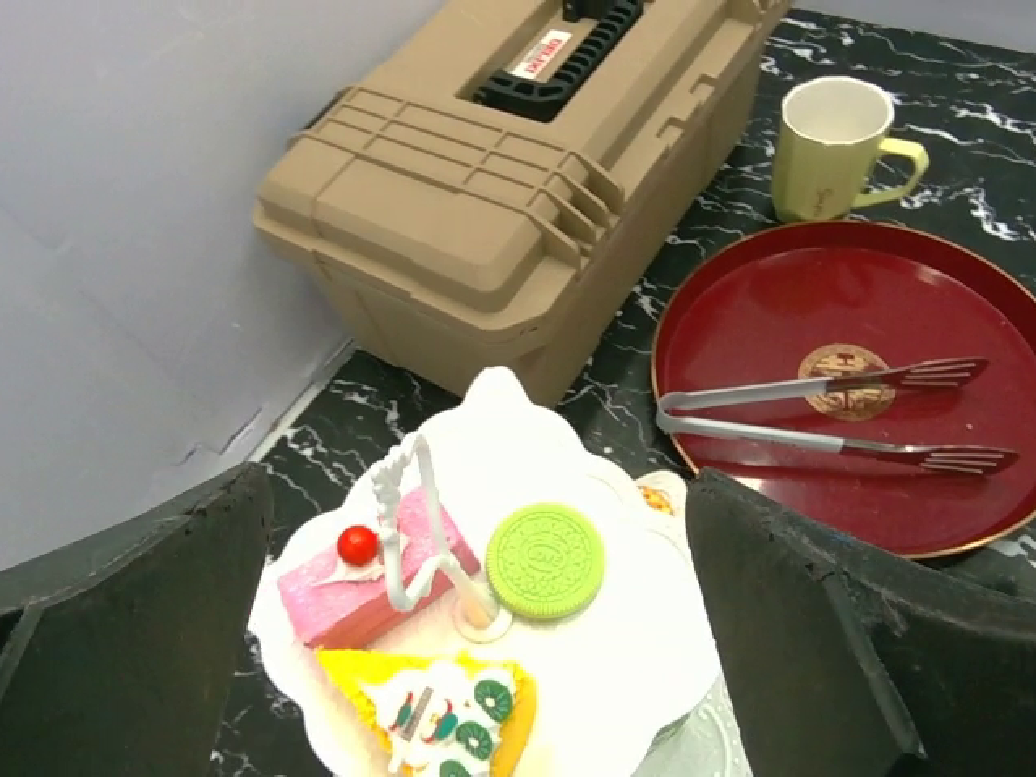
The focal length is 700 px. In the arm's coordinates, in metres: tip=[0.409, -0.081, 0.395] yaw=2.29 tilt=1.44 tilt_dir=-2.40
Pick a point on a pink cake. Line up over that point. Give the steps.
Pink cake: at (340, 611)
Where the gripper would land: (537, 620)
Error right in the image ≈ -0.063 m
Error up in the image ≈ -0.001 m
Image right, in the arm's axes = (cos(yaw), sin(yaw)) = (cos(2.29), sin(2.29)) = (-0.659, 0.752)
Image up, in the arm's axes = (-sin(yaw), cos(yaw)) = (-0.752, -0.659)
Move = error right · image right + error up · image up = -0.063 · (-0.659, 0.752) + (-0.001) · (-0.752, -0.659) = (0.042, -0.047) m
New position = tip + move = (0.409, -0.081) + (0.042, -0.047) = (0.451, -0.128) m
Distance to move = √(0.042² + (-0.047)²) = 0.063 m
Lined up already (within 0.02 m)? 0.063 ≥ 0.02, so no
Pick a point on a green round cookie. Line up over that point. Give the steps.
Green round cookie: at (544, 551)
Where the gripper would land: (537, 620)
Error right in the image ≈ 0.003 m
Error up in the image ≈ 0.026 m
Image right, in the arm's axes = (cos(yaw), sin(yaw)) = (cos(2.29), sin(2.29)) = (-0.659, 0.752)
Image up, in the arm's axes = (-sin(yaw), cos(yaw)) = (-0.752, -0.659)
Move = error right · image right + error up · image up = 0.003 · (-0.659, 0.752) + 0.026 · (-0.752, -0.659) = (-0.022, -0.015) m
New position = tip + move = (0.409, -0.081) + (-0.022, -0.015) = (0.387, -0.096) m
Distance to move = √((-0.022)² + (-0.015)²) = 0.027 m
Lined up already (within 0.02 m)? 0.027 ≥ 0.02, so no
